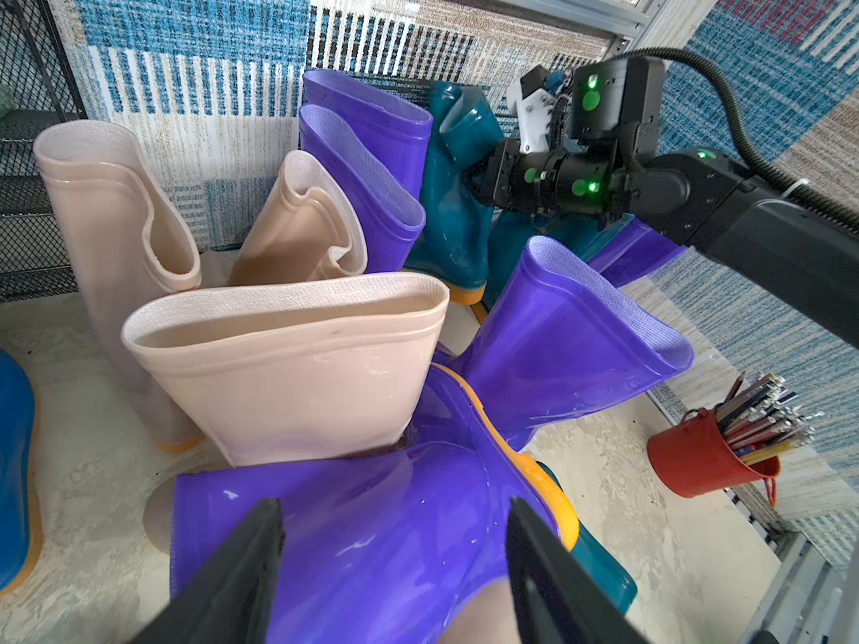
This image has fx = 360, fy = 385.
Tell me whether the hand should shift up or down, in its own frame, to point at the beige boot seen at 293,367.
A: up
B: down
B
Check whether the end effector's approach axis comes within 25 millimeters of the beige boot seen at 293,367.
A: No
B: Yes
A
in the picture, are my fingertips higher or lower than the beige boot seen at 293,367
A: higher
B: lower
B
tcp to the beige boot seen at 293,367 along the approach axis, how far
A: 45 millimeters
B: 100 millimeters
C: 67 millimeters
B
